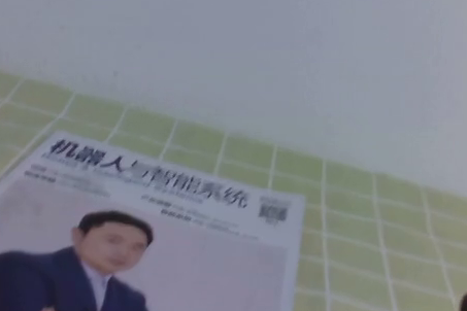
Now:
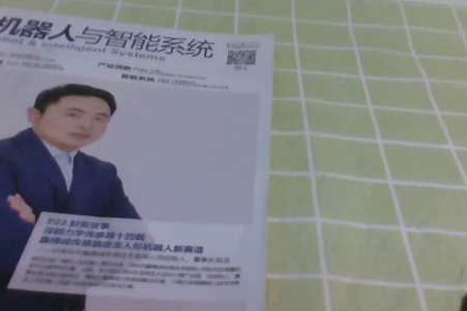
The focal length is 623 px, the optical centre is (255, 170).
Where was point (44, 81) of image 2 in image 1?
[91, 205]
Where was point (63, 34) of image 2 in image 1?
[114, 164]
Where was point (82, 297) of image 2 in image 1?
out of view
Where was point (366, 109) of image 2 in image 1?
[385, 281]
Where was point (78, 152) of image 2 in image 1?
[112, 277]
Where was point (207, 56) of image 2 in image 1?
[242, 205]
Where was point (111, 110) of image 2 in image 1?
[148, 242]
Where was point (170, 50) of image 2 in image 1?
[208, 195]
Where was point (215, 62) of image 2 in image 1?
[249, 212]
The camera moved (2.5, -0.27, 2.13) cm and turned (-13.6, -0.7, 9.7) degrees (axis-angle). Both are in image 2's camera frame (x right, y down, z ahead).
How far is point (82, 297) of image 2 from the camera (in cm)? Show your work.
In image 1: out of view, so can't triangulate
Depth ~ 28.4 cm
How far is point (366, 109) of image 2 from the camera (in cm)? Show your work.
In image 1: (385, 281)
Lens distortion: small
Without the rotation = (385, 281) rotated by (13.6, 0.7, -9.7) degrees = (396, 109)
Shift in x = 396 - 366 = 30 px
Pixels from centre = 396 - 255 = 141 px
Depth = (focal length * move right - pixels from centre * move ahead) / shift = (623 * 2.5 - 141 * 2.13) / 30 = (1557.5 - 300.33) / 30 = 1257.17 / 30 = 41.9 cm
